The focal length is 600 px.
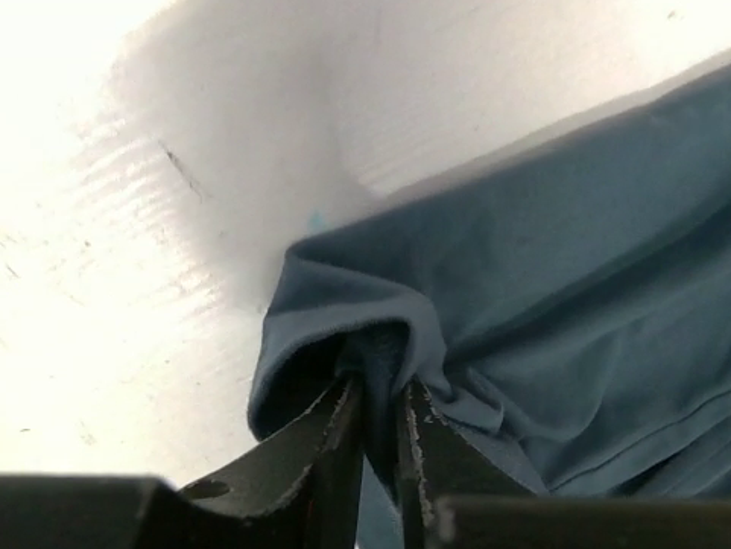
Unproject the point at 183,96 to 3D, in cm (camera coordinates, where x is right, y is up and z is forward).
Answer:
(-4.0, 3.9, 13.6)

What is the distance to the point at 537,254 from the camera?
161 millimetres

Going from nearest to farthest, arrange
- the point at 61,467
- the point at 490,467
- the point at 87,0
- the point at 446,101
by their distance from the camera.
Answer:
1. the point at 490,467
2. the point at 87,0
3. the point at 446,101
4. the point at 61,467

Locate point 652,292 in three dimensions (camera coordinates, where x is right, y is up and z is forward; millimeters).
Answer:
(84, -5, 168)

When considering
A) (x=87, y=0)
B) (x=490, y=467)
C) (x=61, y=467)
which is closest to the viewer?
(x=490, y=467)

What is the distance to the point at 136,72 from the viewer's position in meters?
0.132

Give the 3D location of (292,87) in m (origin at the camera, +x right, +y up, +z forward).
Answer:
(-0.016, 0.042, 0.139)

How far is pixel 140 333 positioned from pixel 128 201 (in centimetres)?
3.7

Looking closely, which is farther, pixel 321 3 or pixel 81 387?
pixel 81 387

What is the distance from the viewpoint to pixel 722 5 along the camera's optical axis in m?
0.147

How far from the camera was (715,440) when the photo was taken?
0.650 feet

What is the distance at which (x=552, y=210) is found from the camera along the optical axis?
157 millimetres

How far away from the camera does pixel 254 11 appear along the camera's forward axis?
130mm

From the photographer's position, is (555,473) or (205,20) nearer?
(205,20)

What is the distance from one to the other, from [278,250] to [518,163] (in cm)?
6.6

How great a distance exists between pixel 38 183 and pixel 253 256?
0.050 meters

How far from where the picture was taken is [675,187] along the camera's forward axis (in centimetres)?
16.0

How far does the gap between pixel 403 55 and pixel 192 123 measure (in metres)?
0.051

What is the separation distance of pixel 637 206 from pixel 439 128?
0.197ft

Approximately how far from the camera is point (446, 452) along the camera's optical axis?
0.295ft

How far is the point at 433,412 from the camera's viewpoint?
4.61 inches

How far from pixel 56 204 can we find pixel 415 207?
85 mm

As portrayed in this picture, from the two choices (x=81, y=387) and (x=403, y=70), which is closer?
(x=403, y=70)
